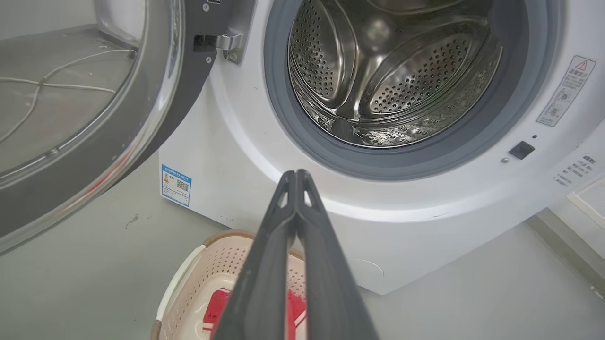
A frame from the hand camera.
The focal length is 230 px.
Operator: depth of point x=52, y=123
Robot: Somewhere near 199 millimetres.
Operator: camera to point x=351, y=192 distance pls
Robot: That's 425 millimetres.
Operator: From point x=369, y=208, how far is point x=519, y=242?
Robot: Roughly 1125 millimetres.
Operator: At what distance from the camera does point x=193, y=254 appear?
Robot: The camera is 359 millimetres from point x=193, y=254.
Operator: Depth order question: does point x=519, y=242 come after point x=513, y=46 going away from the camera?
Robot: yes
